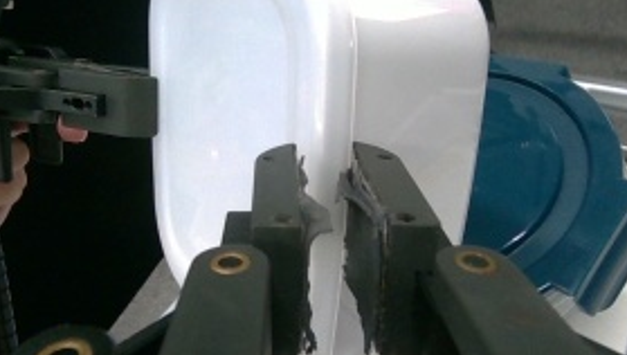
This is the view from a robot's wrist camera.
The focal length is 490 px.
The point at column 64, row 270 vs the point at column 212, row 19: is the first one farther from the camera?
yes
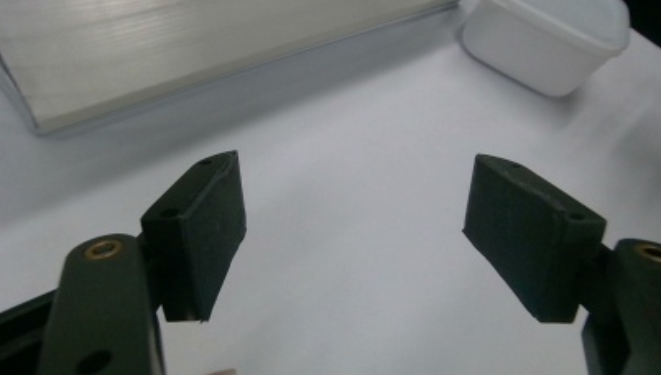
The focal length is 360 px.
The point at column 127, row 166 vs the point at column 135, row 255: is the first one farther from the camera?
yes
